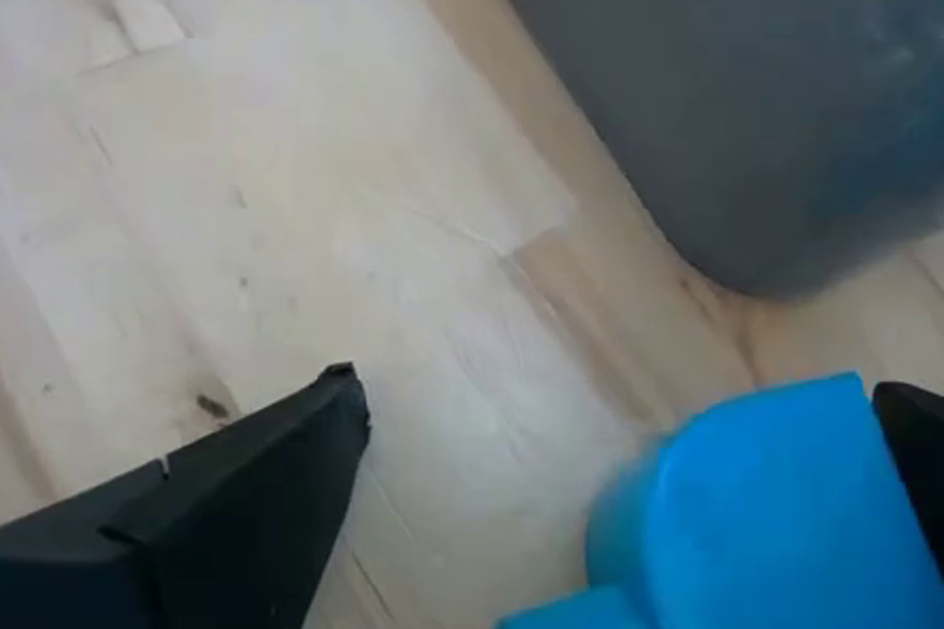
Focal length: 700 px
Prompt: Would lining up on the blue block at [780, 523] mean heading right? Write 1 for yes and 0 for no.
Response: 1

